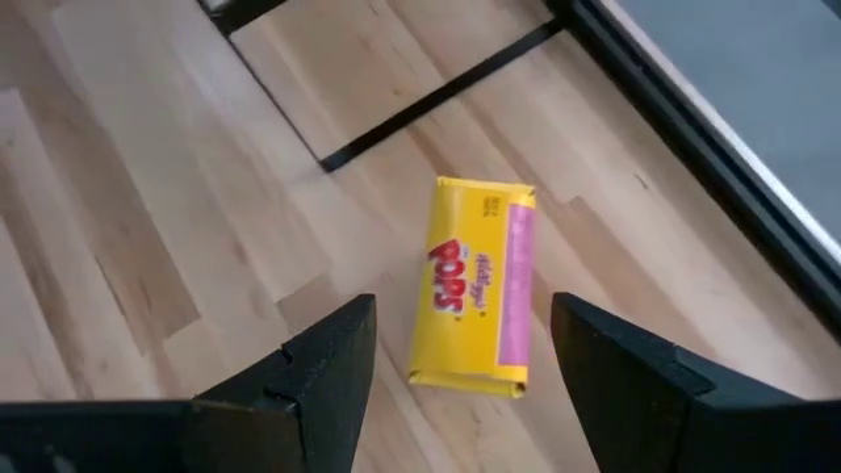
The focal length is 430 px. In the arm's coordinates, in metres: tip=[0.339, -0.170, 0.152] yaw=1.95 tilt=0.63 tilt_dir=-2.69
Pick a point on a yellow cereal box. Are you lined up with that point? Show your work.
Yellow cereal box: pixel (475, 306)
Spot straight below the gripper: (466, 320)
Error right in the picture ≈ 0.004 m
Error up in the picture ≈ 0.004 m
Picture right, in the arm's axes = (cos(yaw), sin(yaw)) = (cos(1.95), sin(1.95)) = (-0.370, 0.929)
Picture up, in the arm's axes = (-sin(yaw), cos(yaw)) = (-0.929, -0.370)
Move = error right × picture right + error up × picture up = 0.004 × (-0.370, 0.929) + 0.004 × (-0.929, -0.370) = (-0.005, 0.002) m
New position = tip + move = (0.339, -0.170) + (-0.005, 0.002) = (0.334, -0.168) m
Length of the move = √((-0.005)² + 0.002²) = 0.005 m
Lined up (within 0.02 m)? 0.005 < 0.02, so yes
